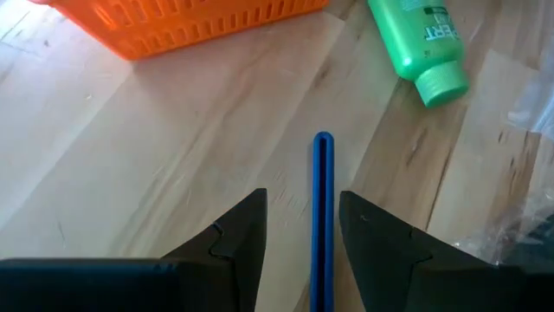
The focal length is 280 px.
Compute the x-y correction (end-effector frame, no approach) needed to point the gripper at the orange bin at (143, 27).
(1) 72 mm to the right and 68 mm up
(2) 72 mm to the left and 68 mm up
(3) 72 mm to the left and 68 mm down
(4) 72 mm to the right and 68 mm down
2
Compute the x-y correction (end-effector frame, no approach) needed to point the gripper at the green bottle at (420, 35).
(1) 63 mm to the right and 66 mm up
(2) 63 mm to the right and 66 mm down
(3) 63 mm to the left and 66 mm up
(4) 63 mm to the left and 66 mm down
1
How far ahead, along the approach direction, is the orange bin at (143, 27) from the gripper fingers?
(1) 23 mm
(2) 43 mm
2
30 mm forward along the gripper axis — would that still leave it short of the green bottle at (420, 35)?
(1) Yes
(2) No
1
